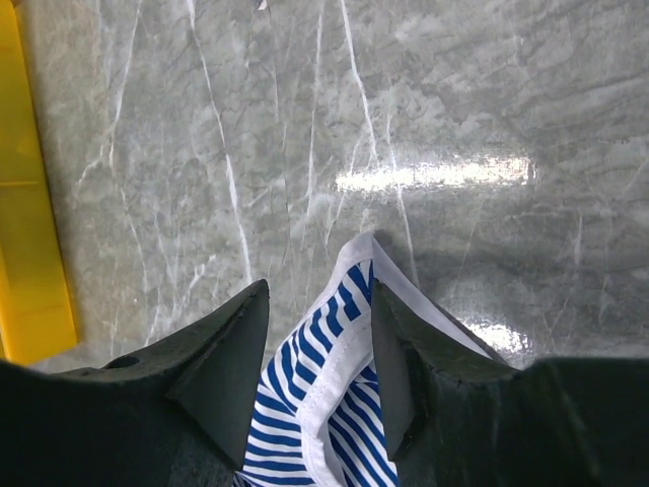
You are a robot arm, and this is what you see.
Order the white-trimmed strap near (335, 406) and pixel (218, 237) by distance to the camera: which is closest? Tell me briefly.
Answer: That's the white-trimmed strap near (335, 406).
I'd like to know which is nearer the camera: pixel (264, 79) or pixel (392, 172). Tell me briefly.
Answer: Going with pixel (392, 172).
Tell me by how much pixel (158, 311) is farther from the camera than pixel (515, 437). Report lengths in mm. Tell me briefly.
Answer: I'd say 276mm.
